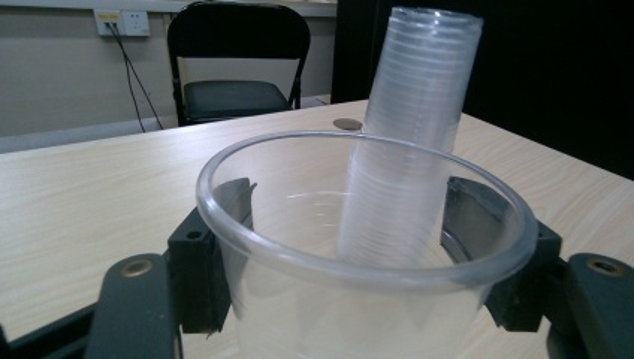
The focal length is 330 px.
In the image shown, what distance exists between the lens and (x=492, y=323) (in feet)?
0.75

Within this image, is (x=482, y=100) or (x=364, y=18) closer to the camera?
(x=482, y=100)

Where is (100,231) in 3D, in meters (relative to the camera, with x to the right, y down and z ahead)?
(-0.180, 0.043, 0.269)

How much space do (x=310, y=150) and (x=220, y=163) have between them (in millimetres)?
51

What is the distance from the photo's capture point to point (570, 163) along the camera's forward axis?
47.0 cm

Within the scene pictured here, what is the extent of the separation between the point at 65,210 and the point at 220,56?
0.84 m

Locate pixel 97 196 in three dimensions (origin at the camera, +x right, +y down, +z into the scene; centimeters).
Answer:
(-20.9, 1.6, 30.6)

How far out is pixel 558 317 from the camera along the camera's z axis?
0.07 metres

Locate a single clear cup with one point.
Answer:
(359, 262)

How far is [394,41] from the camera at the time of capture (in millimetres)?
177

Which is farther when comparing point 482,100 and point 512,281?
point 482,100

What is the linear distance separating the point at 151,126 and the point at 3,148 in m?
0.49

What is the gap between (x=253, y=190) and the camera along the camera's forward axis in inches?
4.42

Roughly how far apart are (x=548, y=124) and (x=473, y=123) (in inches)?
22.99

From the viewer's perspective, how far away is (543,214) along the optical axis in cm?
35.2

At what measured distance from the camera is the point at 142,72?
129.5 cm

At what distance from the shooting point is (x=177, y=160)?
37.3 cm
